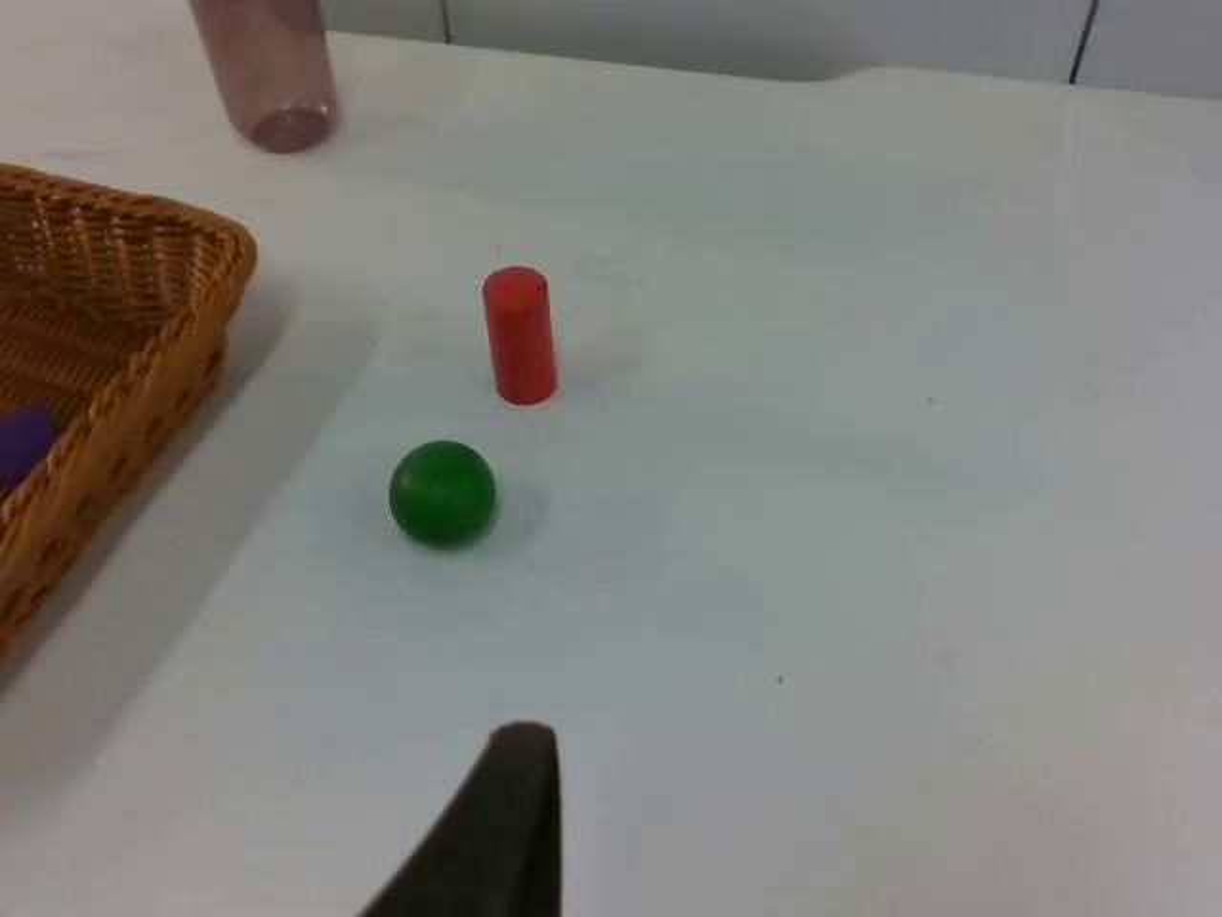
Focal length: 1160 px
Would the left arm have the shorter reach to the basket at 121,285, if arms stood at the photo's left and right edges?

yes

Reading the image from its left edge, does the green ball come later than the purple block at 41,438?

yes

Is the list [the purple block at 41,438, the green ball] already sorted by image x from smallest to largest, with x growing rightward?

yes

